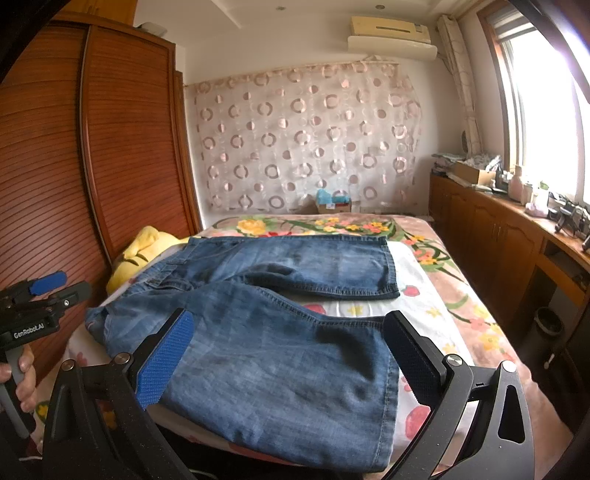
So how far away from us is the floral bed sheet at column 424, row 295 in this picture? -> 33.7 centimeters from the camera.
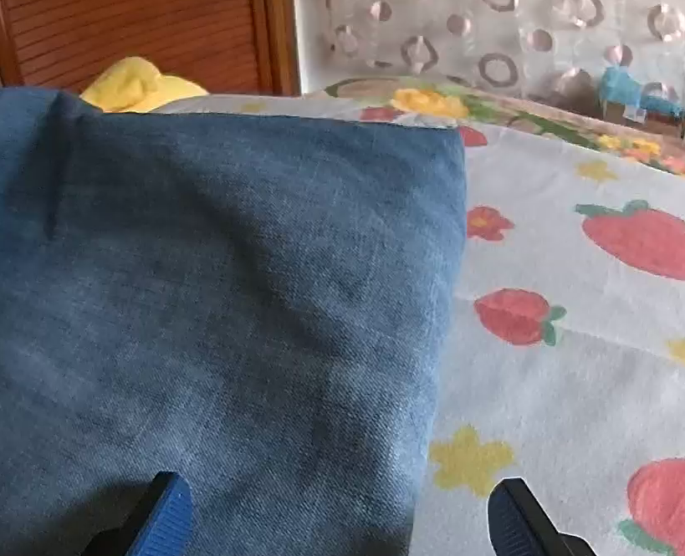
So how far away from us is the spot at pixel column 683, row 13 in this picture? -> 135.2 centimeters from the camera.
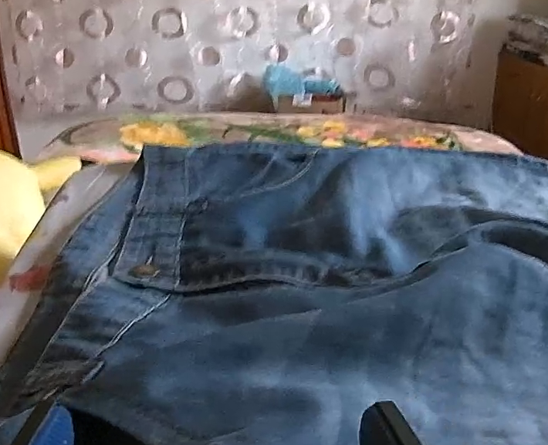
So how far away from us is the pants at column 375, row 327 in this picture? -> 22.7 centimeters from the camera.
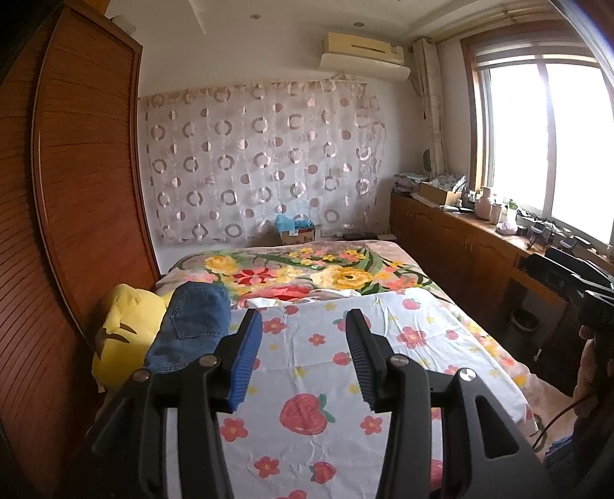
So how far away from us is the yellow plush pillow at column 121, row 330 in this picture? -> 50.1 centimeters from the camera.
